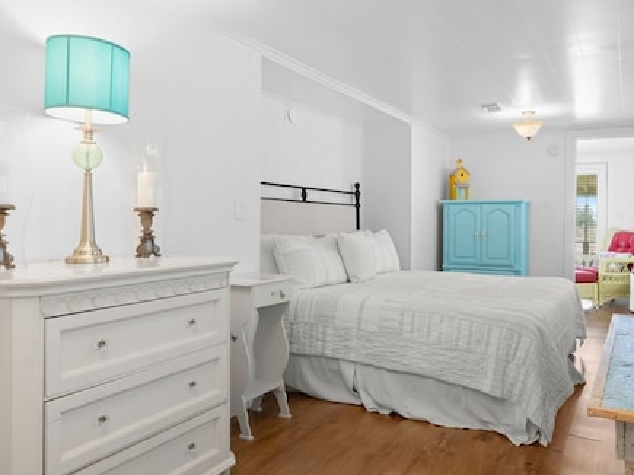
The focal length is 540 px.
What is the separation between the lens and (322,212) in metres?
4.87

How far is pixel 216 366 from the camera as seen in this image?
87.0 inches

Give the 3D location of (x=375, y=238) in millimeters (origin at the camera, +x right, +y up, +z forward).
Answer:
(519, -6, 4726)

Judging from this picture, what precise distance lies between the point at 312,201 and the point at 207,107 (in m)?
1.97

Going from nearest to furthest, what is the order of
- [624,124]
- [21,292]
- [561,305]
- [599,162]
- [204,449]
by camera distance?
[21,292]
[204,449]
[561,305]
[624,124]
[599,162]

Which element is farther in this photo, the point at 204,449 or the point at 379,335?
the point at 379,335

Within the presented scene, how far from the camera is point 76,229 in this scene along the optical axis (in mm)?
2347

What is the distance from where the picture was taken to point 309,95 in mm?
4355

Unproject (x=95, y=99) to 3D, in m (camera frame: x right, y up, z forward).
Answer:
(-0.79, 0.49, 2.02)

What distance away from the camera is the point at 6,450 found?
1.60 m

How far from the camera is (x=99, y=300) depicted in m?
1.77

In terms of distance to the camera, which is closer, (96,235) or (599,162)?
(96,235)

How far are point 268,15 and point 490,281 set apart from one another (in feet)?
7.99

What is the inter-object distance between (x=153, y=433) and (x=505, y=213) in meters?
4.63

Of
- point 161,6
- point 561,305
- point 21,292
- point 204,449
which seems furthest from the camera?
point 561,305

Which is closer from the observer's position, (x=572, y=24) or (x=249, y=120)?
(x=572, y=24)

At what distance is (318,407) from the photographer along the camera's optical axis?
3.23 metres

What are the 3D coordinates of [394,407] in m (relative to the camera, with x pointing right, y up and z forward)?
(0.44, -0.97, 3.06)

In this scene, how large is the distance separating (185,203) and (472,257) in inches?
151

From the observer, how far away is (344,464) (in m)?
2.46

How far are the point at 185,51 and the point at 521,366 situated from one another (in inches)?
92.8

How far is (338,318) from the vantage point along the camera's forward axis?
3274 mm

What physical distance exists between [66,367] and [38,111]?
107 centimetres
